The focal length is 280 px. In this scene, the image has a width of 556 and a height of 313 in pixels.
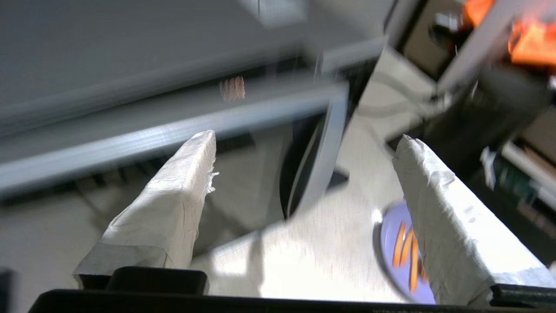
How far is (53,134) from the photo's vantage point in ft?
0.607

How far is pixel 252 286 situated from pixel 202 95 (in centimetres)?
29.3

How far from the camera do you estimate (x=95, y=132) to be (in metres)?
0.190

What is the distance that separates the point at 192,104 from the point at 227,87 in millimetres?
36

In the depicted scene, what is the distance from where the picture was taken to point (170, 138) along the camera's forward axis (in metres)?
0.202

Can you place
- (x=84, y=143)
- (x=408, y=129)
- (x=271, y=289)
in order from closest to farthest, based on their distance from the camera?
1. (x=84, y=143)
2. (x=271, y=289)
3. (x=408, y=129)

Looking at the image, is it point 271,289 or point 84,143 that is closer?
point 84,143

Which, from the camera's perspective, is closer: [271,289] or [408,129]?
[271,289]

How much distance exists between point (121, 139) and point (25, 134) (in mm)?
59

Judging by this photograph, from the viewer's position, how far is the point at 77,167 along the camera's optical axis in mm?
181

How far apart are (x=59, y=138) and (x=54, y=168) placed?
21 millimetres

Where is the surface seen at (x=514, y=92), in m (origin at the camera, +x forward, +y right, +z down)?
(0.401, 0.342, -0.095)

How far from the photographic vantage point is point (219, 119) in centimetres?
21.6

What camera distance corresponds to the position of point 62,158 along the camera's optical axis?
179 mm

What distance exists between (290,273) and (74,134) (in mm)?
335

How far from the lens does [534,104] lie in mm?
394

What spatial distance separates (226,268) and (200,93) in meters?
0.284

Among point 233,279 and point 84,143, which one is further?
point 233,279

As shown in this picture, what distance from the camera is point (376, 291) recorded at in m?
0.412

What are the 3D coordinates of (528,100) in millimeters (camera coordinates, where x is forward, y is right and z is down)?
(396, 358, -82)

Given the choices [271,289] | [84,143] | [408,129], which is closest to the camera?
[84,143]

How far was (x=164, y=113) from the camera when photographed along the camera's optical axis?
0.684 ft

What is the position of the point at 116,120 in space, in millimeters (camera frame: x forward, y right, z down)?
(199, -116, -26)
